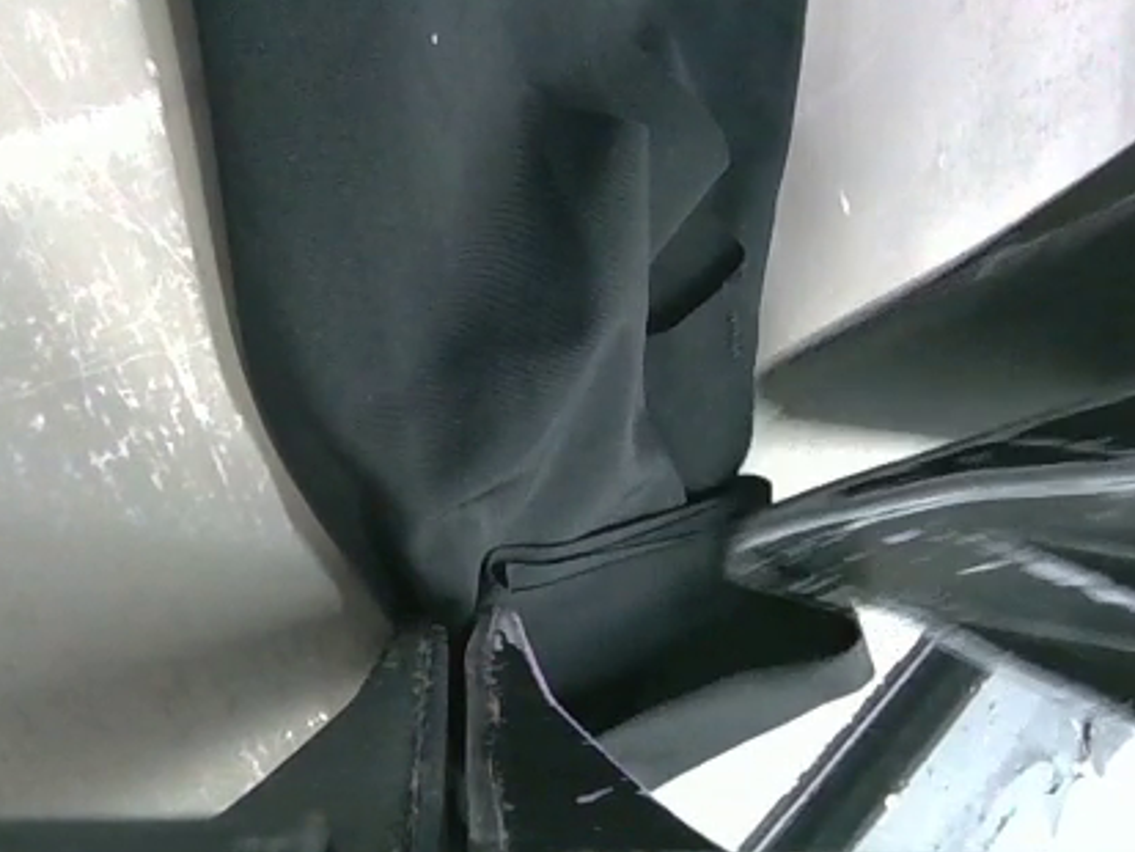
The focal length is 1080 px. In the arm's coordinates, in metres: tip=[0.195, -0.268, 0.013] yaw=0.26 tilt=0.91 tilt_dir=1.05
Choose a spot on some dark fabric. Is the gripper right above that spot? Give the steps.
Dark fabric: pixel (501, 59)
Where the gripper would land: (431, 625)
Gap right in the picture ≈ 0.005 m
Gap up in the picture ≈ 0.075 m
Picture right, in the arm's axes = (cos(yaw), sin(yaw)) = (cos(0.26), sin(0.26)) = (0.966, 0.257)
Picture up, in the arm's axes = (-sin(yaw), cos(yaw)) = (-0.257, 0.966)
Move = gap right × picture right + gap up × picture up = 0.005 × (0.966, 0.257) + 0.075 × (-0.257, 0.966) = (-0.014, 0.074) m
Target = tip + move = (0.195, -0.268) + (-0.014, 0.074) = (0.181, -0.194) m
Distance to move = √((-0.014)² + 0.074²) = 0.075 m
Lined up (within 0.02 m)? 0.075 ≥ 0.02, so no
